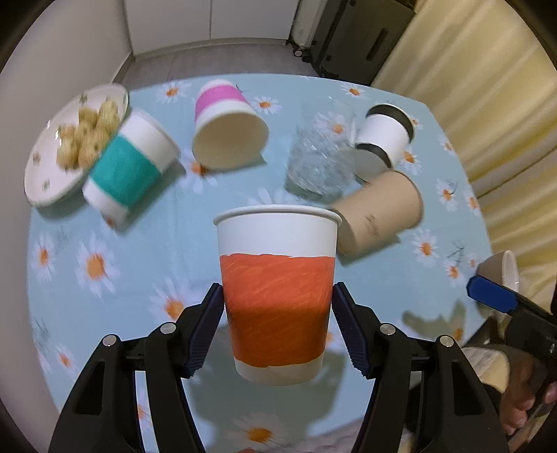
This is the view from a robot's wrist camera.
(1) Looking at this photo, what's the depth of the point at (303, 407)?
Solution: 0.164 meters
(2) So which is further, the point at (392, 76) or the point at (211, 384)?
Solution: the point at (392, 76)
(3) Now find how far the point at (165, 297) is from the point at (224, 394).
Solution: 0.109 meters
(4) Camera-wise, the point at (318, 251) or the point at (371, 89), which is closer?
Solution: the point at (318, 251)
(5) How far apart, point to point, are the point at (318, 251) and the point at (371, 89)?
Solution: 0.411 meters
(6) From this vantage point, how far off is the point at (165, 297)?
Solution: 0.173 meters
